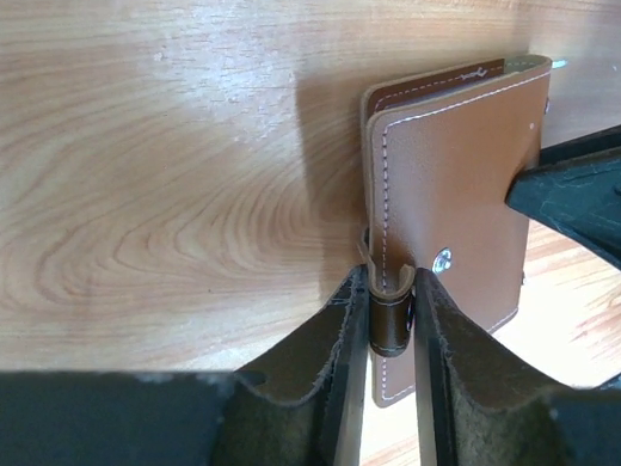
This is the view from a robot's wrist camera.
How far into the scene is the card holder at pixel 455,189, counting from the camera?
Roughly 5.9 in from the viewpoint.
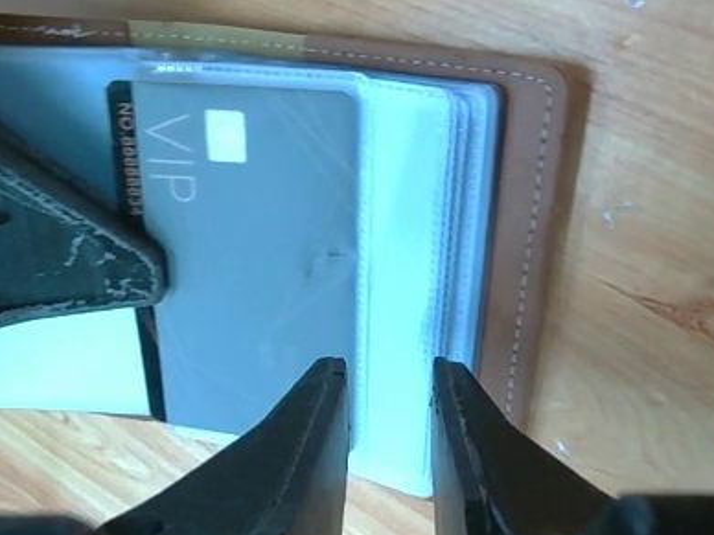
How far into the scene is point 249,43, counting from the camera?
Roughly 6.8 in from the viewpoint.
